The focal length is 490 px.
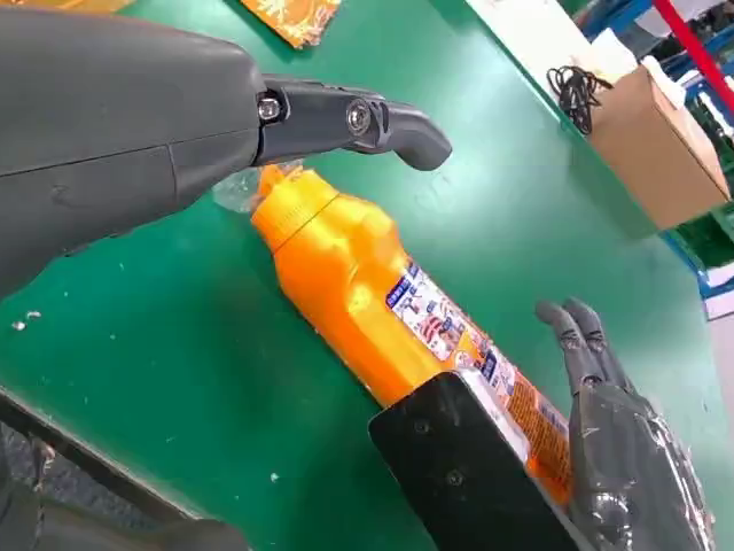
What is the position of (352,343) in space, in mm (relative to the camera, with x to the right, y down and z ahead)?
(-9, 40, 286)

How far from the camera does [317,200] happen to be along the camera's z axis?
28.8 centimetres

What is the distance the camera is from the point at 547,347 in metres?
0.496

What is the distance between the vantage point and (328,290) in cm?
28.0

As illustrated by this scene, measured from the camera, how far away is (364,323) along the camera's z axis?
0.925 ft

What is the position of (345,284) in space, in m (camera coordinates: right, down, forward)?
(-0.013, 0.005, 0.279)

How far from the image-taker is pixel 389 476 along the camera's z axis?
30.7cm

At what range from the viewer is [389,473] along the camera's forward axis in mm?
308

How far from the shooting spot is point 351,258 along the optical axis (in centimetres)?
27.8

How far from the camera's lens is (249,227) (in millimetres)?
318

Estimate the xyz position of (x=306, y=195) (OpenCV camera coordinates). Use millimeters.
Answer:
(-36, -47, 289)

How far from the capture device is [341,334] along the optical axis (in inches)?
11.33
